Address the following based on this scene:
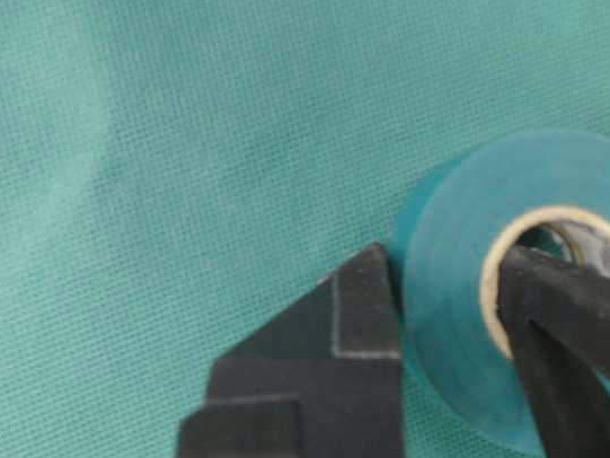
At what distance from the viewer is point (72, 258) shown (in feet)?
0.529

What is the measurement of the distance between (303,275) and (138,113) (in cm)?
5.2

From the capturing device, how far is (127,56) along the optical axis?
0.163 m

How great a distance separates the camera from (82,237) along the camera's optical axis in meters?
0.162

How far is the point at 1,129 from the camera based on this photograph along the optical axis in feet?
0.521

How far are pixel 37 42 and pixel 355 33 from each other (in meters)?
0.071

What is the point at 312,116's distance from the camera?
170 millimetres

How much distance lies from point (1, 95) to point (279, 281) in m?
0.073

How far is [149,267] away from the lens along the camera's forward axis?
0.538 feet

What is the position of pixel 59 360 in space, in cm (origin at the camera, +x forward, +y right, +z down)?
(16.1, -5.4, 2.9)

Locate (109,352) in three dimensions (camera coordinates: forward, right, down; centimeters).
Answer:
(16.3, -4.3, 2.7)

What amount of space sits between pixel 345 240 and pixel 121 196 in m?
0.052

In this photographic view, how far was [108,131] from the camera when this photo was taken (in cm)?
16.3

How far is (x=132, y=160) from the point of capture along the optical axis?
0.163 m
